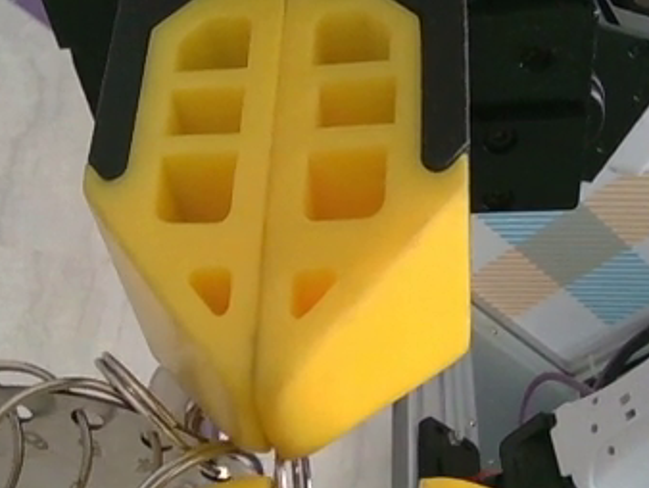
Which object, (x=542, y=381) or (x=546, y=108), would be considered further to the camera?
(x=542, y=381)

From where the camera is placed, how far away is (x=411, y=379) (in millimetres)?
98

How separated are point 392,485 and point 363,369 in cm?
52.7

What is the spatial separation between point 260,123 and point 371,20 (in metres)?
0.022

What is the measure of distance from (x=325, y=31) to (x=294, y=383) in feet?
0.164

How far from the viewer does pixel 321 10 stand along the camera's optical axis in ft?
0.343

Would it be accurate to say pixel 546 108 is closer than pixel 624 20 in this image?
Yes

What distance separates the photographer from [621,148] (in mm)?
244

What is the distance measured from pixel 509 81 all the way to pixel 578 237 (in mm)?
681

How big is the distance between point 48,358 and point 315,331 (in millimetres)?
393

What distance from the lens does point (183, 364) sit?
0.316ft

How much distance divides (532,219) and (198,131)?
2.322 feet

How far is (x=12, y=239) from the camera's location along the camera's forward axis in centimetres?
46.6

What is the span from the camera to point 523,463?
1.728 ft

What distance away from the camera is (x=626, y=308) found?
84.8cm

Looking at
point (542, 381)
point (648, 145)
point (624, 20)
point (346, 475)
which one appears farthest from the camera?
point (542, 381)

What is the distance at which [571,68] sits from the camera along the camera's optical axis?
0.140 m

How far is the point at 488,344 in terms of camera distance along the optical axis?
81.5 cm

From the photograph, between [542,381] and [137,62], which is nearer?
[137,62]

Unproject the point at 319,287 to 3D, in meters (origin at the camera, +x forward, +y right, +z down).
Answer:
(0.088, 0.000, 0.005)

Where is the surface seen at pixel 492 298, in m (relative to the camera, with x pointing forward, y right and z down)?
(0.854, 0.191, 0.062)

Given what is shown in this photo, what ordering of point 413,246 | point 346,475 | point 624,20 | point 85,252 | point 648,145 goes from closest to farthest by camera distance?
point 413,246 → point 624,20 → point 648,145 → point 85,252 → point 346,475

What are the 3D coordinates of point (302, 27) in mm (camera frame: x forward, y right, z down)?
(104, -3, -30)
